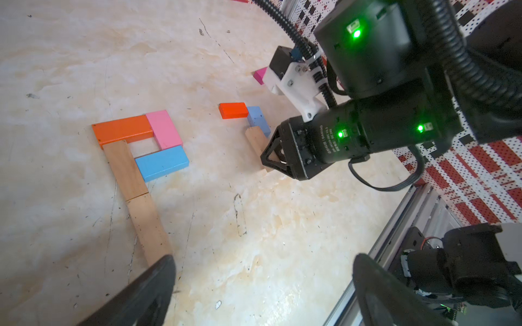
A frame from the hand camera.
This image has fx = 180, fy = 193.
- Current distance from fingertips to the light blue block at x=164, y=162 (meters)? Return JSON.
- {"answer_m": 0.203}
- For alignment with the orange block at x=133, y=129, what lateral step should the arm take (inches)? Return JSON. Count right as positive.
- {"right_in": -6.9}
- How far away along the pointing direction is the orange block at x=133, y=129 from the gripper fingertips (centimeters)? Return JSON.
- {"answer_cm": 17.3}
